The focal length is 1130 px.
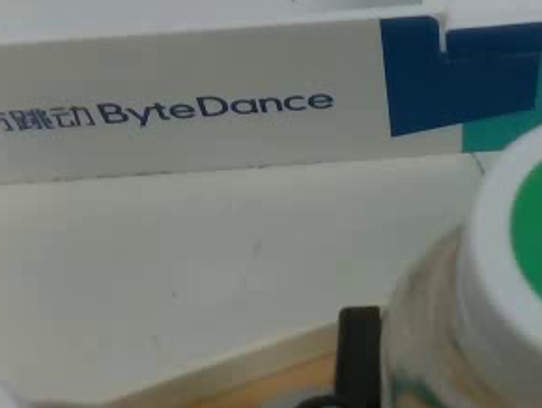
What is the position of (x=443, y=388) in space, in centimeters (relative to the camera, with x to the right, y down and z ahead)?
(2.3, 2.5, 15.0)

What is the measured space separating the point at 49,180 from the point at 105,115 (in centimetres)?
5.0

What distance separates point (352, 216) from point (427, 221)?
0.026 meters

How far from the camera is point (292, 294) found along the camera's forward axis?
0.375m

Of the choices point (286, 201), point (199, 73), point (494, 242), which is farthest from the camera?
point (286, 201)

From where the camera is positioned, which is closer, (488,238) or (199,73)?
(488,238)

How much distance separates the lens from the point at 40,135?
1.249ft

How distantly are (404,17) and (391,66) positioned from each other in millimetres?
24

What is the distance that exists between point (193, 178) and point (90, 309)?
5.8 cm

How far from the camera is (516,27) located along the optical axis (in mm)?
327

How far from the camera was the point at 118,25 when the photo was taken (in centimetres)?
43.5

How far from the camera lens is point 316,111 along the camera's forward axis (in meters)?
0.368

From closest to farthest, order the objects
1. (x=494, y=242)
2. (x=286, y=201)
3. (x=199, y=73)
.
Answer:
(x=494, y=242) < (x=199, y=73) < (x=286, y=201)

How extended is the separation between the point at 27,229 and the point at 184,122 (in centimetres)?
7.2

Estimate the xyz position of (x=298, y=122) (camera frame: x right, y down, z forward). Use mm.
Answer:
(9, -27, 373)

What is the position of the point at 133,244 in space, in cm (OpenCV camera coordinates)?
(-4.7, 1.4, 39.2)

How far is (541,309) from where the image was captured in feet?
0.419

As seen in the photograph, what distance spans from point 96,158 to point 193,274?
0.053 meters

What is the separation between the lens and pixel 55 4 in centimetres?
44.3

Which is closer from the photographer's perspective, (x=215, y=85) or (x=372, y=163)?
(x=215, y=85)

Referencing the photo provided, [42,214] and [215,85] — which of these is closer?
[215,85]

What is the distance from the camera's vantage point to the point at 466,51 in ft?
1.111

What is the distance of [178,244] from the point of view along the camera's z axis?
1.278 ft
